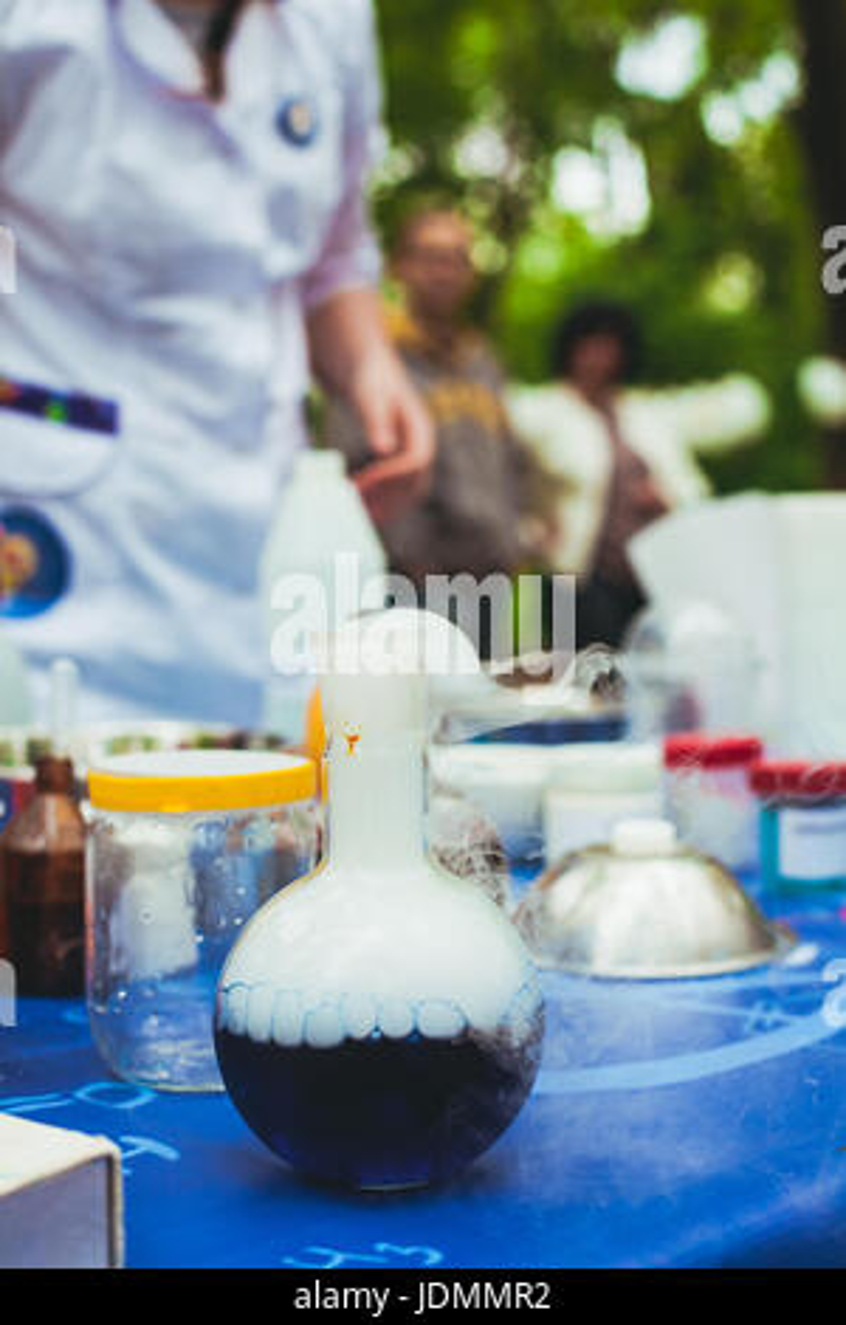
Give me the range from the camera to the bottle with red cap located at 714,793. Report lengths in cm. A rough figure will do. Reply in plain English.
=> From the lens, the bottle with red cap located at 714,793 is about 128 cm away.
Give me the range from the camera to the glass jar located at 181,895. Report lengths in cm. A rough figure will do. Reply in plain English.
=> From the lens, the glass jar located at 181,895 is about 92 cm away.
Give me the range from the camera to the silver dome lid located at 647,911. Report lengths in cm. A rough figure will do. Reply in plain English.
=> From the lens, the silver dome lid located at 647,911 is about 102 cm away.
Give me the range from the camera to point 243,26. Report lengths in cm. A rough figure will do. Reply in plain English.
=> From the lens, point 243,26 is about 148 cm away.
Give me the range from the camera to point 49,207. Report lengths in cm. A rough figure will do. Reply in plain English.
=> From the lens, point 49,207 is about 142 cm away.
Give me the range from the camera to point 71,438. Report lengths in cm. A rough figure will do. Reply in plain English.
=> From the lens, point 71,438 is about 146 cm away.
